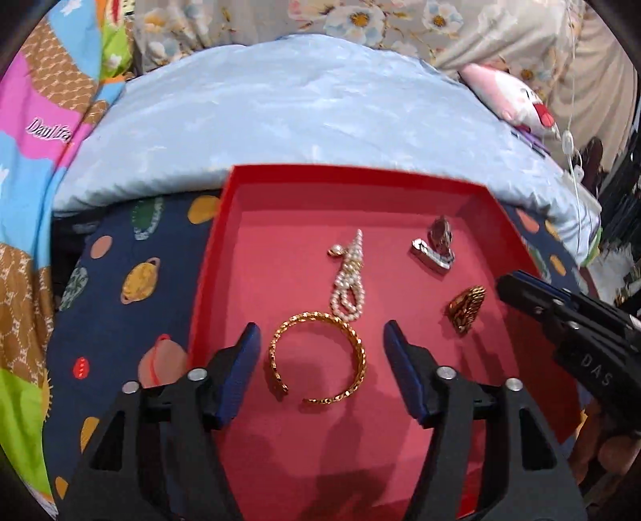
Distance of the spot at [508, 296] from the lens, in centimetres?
12
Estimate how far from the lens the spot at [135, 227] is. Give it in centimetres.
19
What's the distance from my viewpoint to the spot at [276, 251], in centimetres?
19
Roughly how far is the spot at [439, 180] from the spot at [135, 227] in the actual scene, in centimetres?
29
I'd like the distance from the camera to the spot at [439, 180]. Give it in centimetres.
20
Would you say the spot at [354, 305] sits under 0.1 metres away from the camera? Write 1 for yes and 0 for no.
0
